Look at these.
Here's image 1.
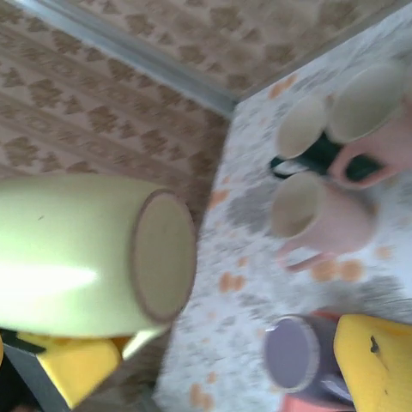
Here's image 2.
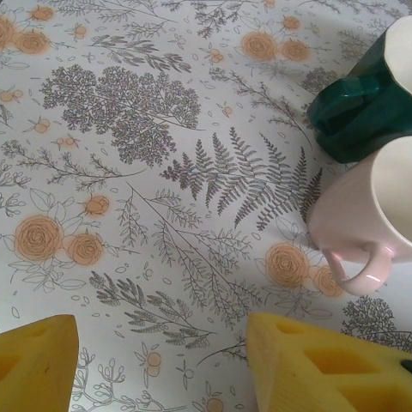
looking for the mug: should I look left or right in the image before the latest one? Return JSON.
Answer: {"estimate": "left"}
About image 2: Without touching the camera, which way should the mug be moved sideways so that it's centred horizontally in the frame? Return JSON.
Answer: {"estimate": "left"}
